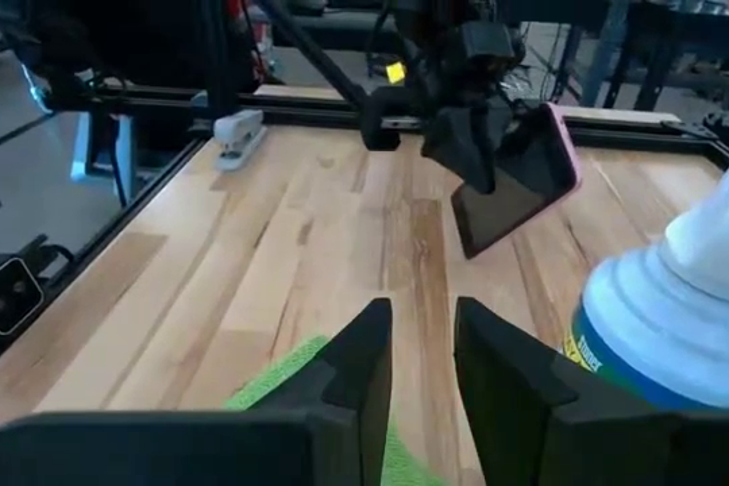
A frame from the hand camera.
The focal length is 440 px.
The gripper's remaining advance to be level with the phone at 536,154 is 0.23 m.
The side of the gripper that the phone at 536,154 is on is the right.
